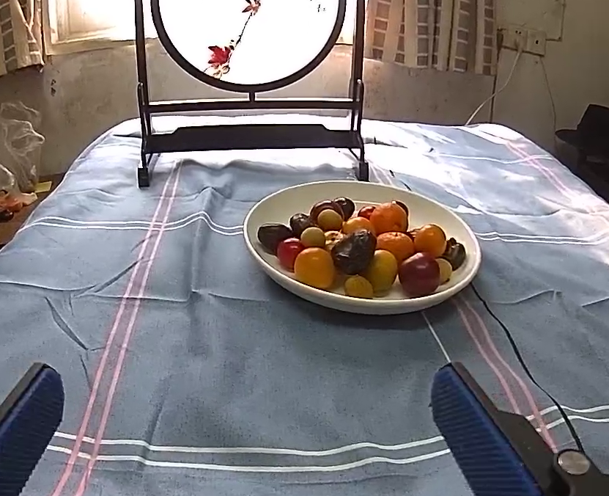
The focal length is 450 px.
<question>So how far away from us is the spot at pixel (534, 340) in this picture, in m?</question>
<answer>0.382 m.</answer>
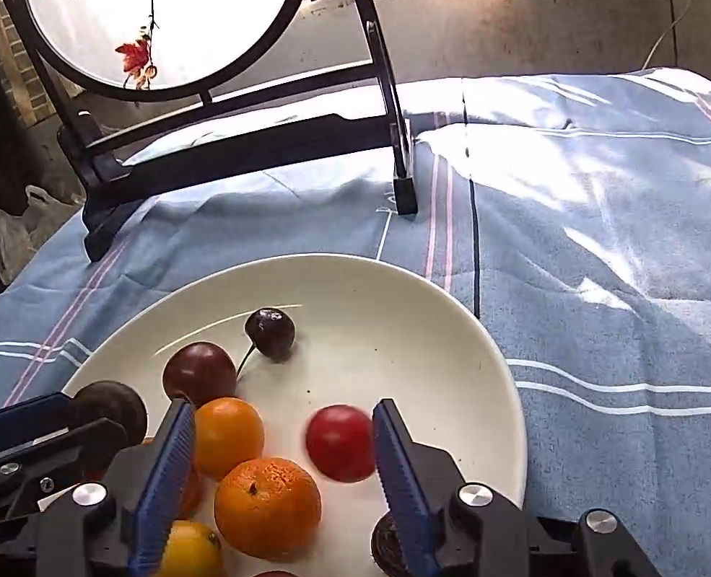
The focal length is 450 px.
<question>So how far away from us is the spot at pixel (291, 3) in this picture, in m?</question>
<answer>0.325 m.</answer>
